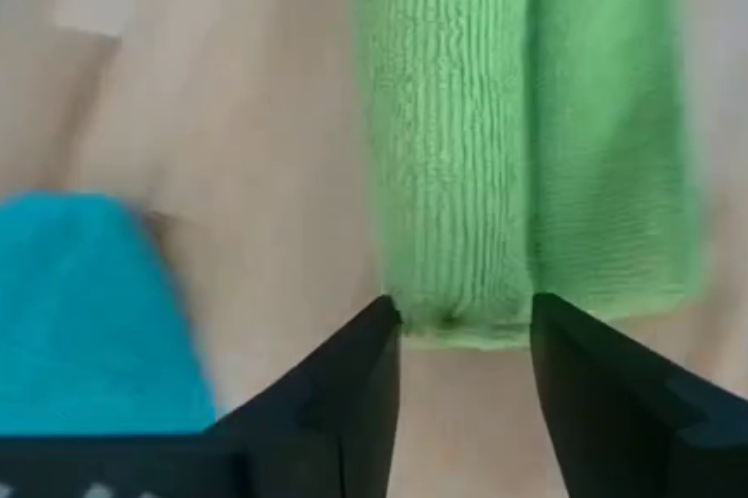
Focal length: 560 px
Prompt: Which way along the image's horizontal axis does the green towel @ [533, 197] need to go to meet the teal towel @ [35, 347]? Reply with left or right.
Response: left

Prompt: In the frame, which way do you look from the green towel @ [533, 197] to find the teal towel @ [35, 347]: down or up?
Response: down

